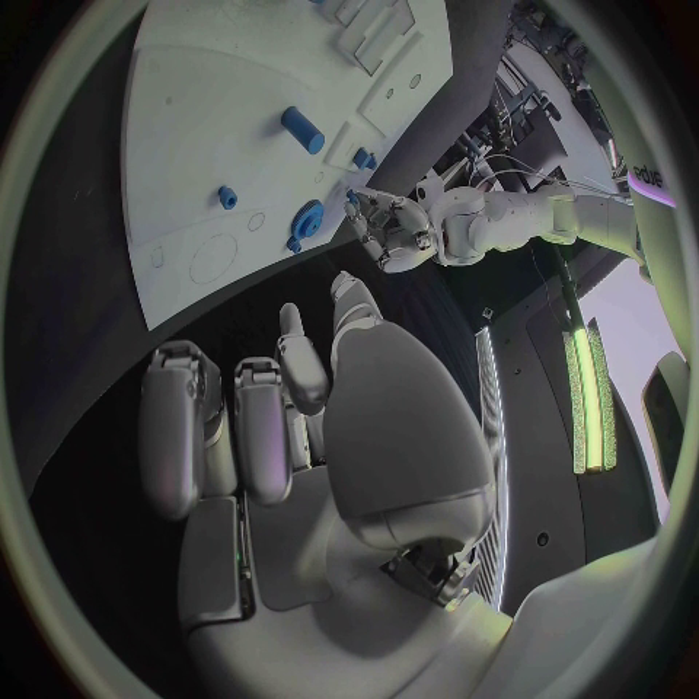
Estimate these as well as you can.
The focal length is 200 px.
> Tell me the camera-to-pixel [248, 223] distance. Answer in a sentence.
The depth is 19.3 cm.
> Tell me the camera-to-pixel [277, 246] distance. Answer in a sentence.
The depth is 28.8 cm.
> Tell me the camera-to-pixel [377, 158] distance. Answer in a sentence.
The depth is 28.4 cm.
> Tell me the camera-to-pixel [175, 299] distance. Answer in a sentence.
The depth is 17.2 cm.
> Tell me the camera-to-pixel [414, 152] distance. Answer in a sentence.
The depth is 37.9 cm.
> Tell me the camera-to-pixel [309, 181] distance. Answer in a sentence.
The depth is 22.0 cm.
